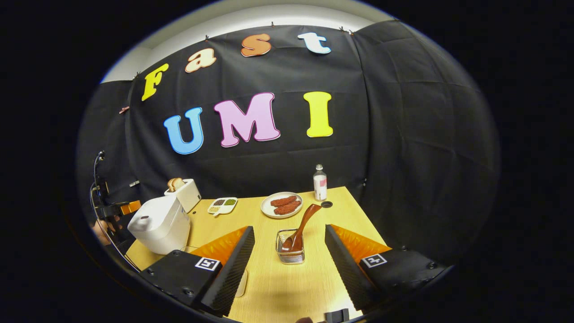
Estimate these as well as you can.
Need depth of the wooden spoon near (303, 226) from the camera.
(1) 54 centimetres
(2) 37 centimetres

2

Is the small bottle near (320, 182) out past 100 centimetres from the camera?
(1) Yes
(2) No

2

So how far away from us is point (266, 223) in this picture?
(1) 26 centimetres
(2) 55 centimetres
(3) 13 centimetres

2

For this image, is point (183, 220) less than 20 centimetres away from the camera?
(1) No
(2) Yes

1

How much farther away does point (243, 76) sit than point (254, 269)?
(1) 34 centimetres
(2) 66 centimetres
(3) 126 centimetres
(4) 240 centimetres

1

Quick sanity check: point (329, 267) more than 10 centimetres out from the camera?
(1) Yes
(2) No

1

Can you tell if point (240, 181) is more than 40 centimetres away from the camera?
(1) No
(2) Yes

2

